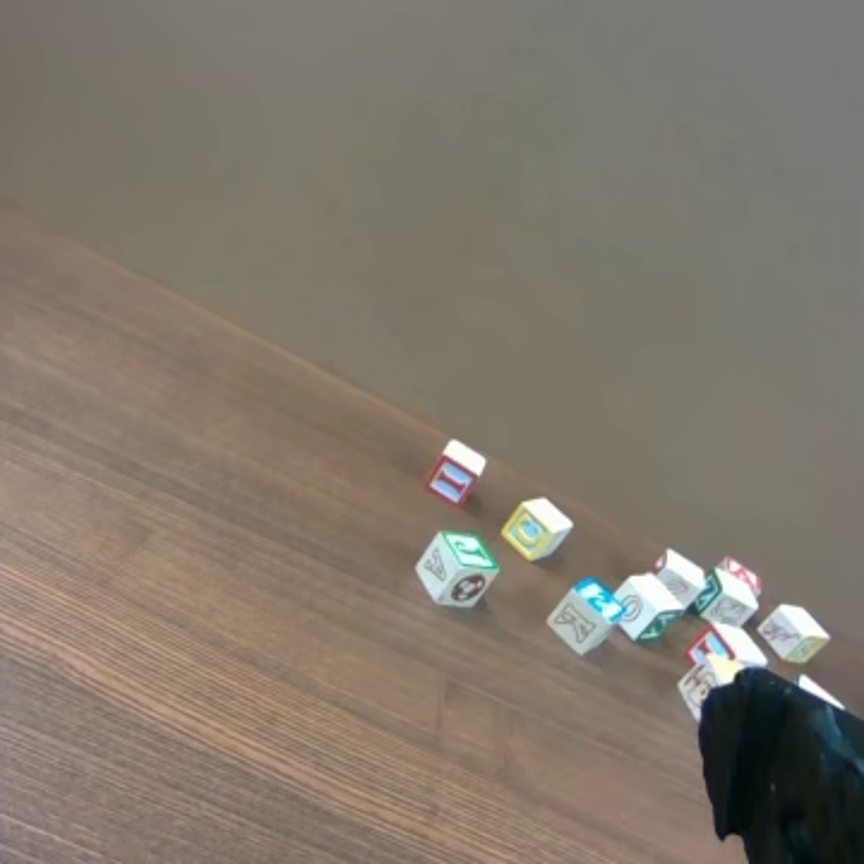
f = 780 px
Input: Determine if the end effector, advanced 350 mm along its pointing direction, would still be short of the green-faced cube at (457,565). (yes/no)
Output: no
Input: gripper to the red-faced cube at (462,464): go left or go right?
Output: right
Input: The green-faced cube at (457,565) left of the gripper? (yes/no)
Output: no
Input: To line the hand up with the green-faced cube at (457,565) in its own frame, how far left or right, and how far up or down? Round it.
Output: right 6 cm, then down 18 cm
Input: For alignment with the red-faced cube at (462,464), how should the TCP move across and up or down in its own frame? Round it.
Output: right 7 cm, then down 18 cm
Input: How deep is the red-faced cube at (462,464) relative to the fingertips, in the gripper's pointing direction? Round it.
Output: about 40 cm
